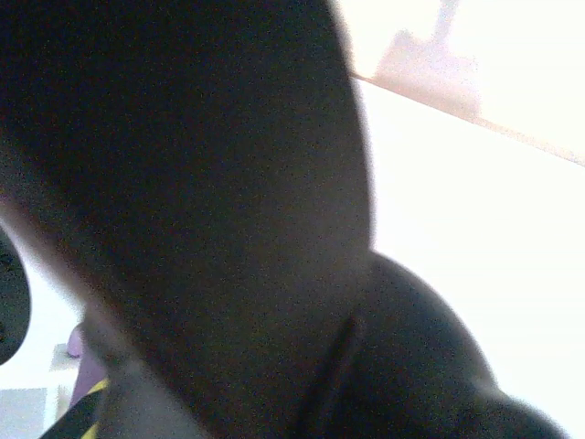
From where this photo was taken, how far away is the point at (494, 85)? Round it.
35 cm.
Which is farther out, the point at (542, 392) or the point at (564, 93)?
The point at (564, 93).
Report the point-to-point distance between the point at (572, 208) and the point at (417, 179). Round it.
13 cm.
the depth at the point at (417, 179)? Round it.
35 cm.
